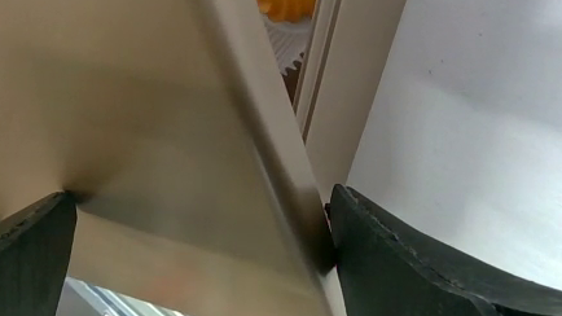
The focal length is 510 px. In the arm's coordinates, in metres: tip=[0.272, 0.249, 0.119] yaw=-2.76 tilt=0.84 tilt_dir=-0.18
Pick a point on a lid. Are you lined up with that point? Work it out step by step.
Lid: at (33, 23)
Spot straight below the gripper: (200, 200)
Gap right in the picture ~ -0.001 m
Gap up in the picture ~ 0.060 m
Picture right, in the arm's axes = (cos(yaw), sin(yaw)) = (cos(-2.76), sin(-2.76)) = (-0.928, -0.372)
Picture up, in the arm's axes = (-sin(yaw), cos(yaw)) = (0.372, -0.928)
Move = gap right * picture right + gap up * picture up = -0.001 * (-0.928, -0.372) + 0.060 * (0.372, -0.928) = (0.023, -0.055) m
Goal = tip + move = (0.272, 0.249) + (0.023, -0.055) = (0.295, 0.194) m
Distance to move = sqrt(0.023**2 + (-0.055)**2) = 0.060 m
Lined up (within 0.02 m)? 0.060 >= 0.02, so no
